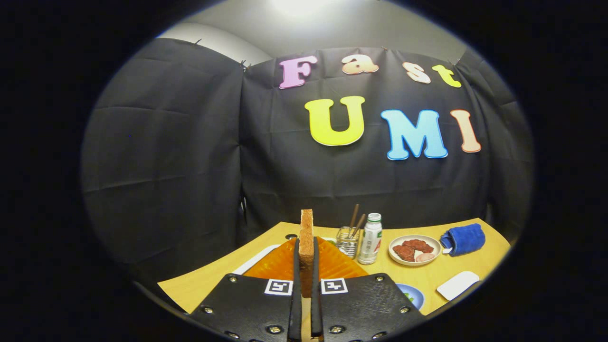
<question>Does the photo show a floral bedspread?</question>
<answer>No.</answer>
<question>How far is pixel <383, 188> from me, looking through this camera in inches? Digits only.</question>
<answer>26.5</answer>
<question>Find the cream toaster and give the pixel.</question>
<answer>Not in view.</answer>
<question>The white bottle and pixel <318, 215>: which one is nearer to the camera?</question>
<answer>white bottle</answer>
